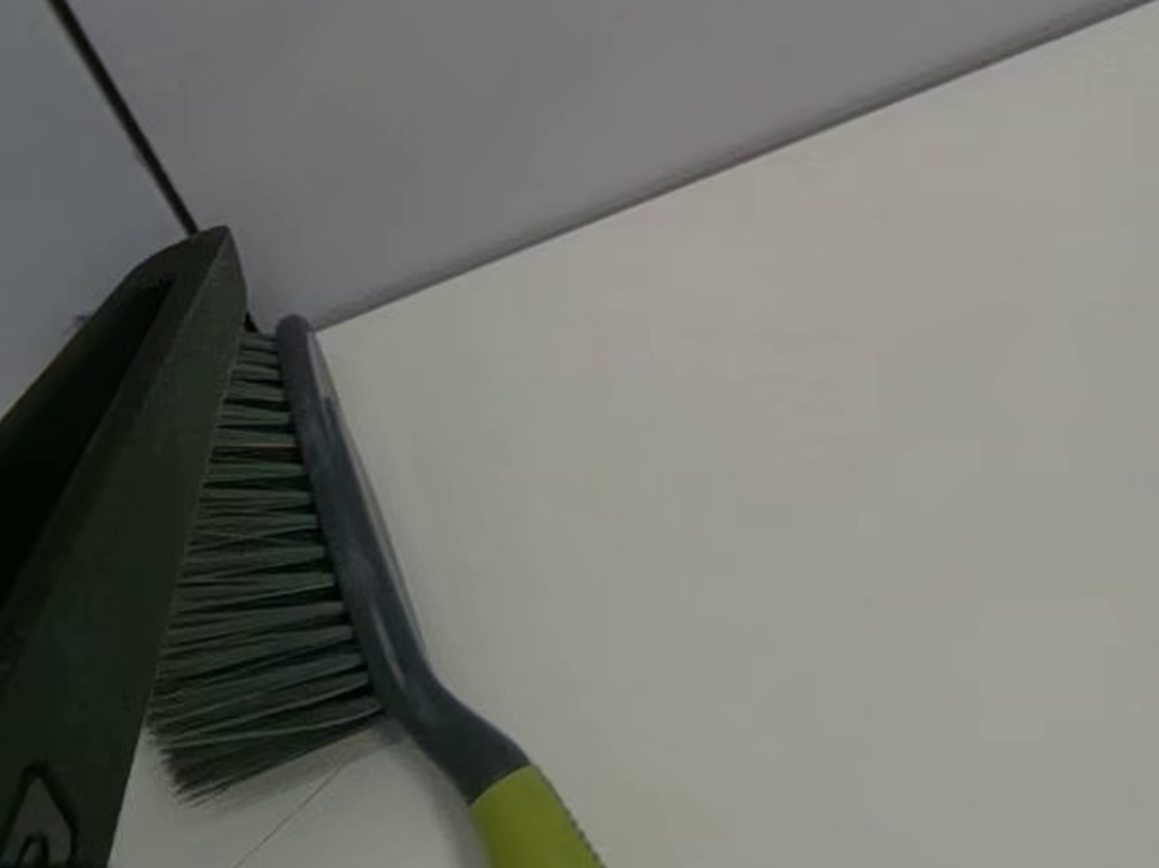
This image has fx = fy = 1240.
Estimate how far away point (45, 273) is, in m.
0.355
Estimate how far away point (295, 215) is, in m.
0.374
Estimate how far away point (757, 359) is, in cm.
40.8
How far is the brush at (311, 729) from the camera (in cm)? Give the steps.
True size ≈ 7.3 cm
Edges: (186, 798), (427, 665)
Apparent size = √((427 − 186)² + (798 − 665)²) = 275 px
Distance = focal length × true size ÷ apparent size = 1240 × 7.3 ÷ 275 = 32.9 cm
